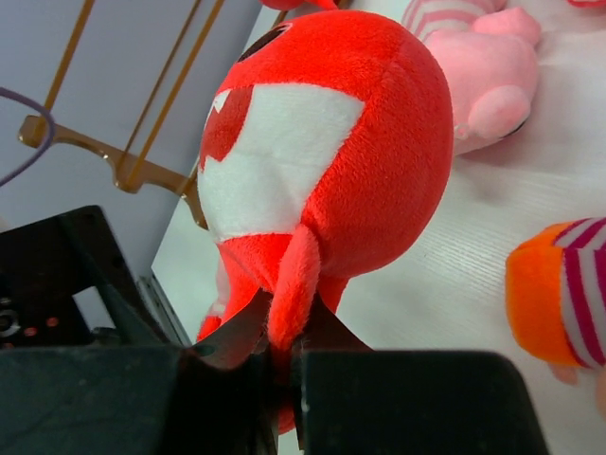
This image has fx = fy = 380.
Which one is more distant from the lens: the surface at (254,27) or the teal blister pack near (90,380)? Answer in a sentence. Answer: I can't spot any teal blister pack.
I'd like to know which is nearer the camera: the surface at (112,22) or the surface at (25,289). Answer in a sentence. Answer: The surface at (25,289) sits closer.
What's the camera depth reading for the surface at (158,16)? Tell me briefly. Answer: 743 mm.
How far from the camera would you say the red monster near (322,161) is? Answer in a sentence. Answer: It's roughly 108 mm from the lens.
